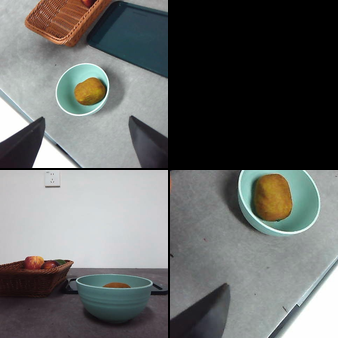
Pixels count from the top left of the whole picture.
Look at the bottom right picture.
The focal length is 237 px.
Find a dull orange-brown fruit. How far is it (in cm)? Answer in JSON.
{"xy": [272, 197], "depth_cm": 32.4}
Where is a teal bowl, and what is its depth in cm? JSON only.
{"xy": [309, 197], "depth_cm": 36.0}
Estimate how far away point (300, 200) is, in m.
0.369
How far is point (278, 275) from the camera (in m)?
0.335
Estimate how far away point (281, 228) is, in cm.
35.1
